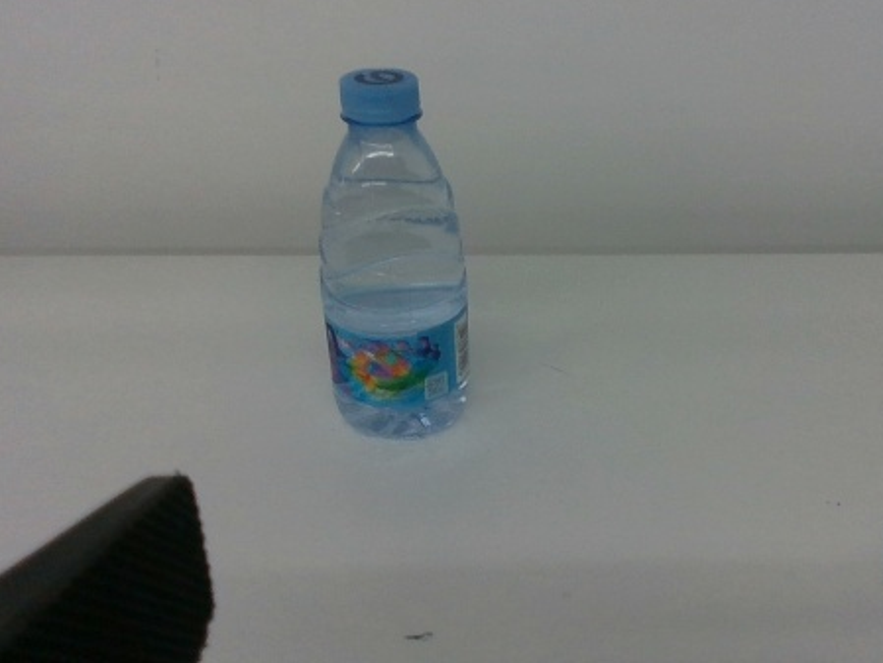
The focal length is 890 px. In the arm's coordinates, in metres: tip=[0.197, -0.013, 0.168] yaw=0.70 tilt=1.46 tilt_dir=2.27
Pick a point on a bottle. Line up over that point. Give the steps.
Bottle: at (390, 241)
Going straight down, the gripper lands: below the picture
Offset right in the picture ≈ -0.058 m
Offset up in the picture ≈ 0.243 m
Picture right, in the arm's axes = (cos(yaw), sin(yaw)) = (cos(0.70), sin(0.70)) = (0.765, 0.644)
Picture up, in the arm's axes = (-sin(yaw), cos(yaw)) = (-0.644, 0.765)
Move = offset right * picture right + offset up * picture up = -0.058 * (0.765, 0.644) + 0.243 * (-0.644, 0.765) = (-0.201, 0.149) m
New position = tip + move = (0.197, -0.013) + (-0.201, 0.149) = (-0.004, 0.136) m
Distance to move = sqrt((-0.201)^2 + 0.149^2) = 0.250 m
Lined up before moving (within 0.02 m)? 0.250 >= 0.02, so no
